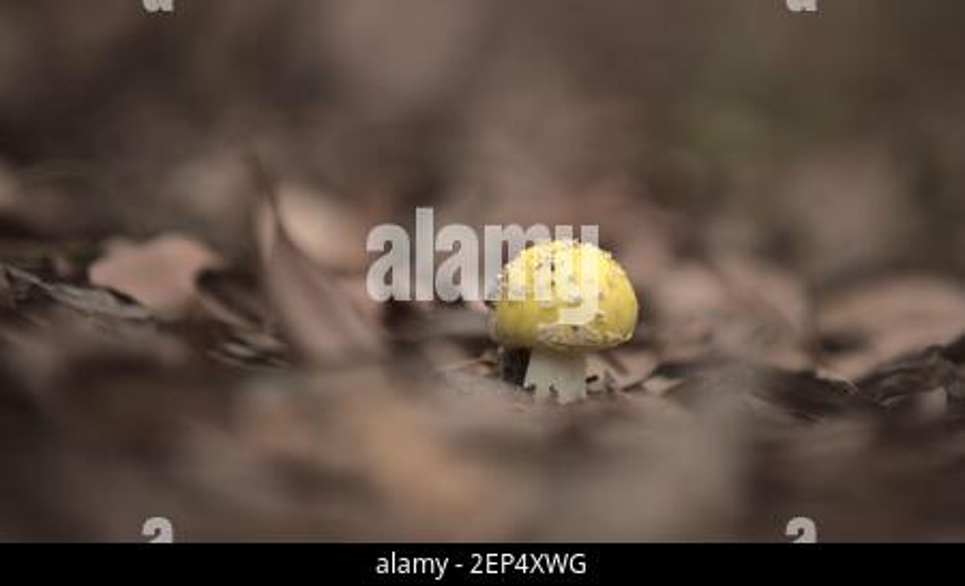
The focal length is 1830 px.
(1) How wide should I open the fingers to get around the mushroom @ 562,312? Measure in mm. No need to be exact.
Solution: 40 millimeters.
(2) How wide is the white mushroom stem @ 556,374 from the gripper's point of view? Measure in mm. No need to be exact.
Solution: 17 millimeters.
